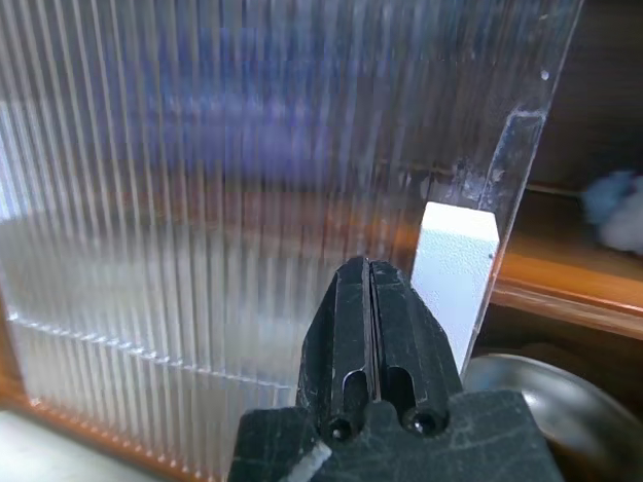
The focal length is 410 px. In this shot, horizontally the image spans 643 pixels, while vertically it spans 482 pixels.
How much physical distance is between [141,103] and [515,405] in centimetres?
25.8

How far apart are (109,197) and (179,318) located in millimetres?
107

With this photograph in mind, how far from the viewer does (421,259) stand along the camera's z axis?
0.405 ft

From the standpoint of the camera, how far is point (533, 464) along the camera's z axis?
0.06m

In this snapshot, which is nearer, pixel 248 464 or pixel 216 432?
pixel 248 464

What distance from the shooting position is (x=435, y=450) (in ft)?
0.20

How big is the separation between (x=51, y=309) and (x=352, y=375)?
403 millimetres

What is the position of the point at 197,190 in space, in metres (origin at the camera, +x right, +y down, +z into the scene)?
(-0.081, -0.033, 0.262)

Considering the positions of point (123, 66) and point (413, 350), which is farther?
point (123, 66)

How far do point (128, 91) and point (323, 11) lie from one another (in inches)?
5.59

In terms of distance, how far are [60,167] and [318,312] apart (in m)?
0.28

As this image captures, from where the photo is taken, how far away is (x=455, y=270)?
0.12 m

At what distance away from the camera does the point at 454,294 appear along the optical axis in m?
0.12

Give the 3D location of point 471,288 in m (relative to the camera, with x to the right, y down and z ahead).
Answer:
(0.044, 0.014, 0.119)

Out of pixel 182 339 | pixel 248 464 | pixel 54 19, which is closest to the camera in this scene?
pixel 248 464

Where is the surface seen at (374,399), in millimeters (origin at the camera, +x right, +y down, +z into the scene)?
(9, 28, 71)

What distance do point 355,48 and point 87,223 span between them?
24.2 centimetres

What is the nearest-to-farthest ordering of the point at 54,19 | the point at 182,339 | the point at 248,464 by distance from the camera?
the point at 248,464
the point at 54,19
the point at 182,339

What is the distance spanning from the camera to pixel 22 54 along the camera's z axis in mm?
257

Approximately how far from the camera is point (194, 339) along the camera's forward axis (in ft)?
1.07

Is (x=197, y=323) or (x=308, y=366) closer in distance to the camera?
(x=308, y=366)

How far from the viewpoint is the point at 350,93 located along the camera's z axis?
200 mm

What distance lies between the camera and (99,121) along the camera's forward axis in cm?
26.5
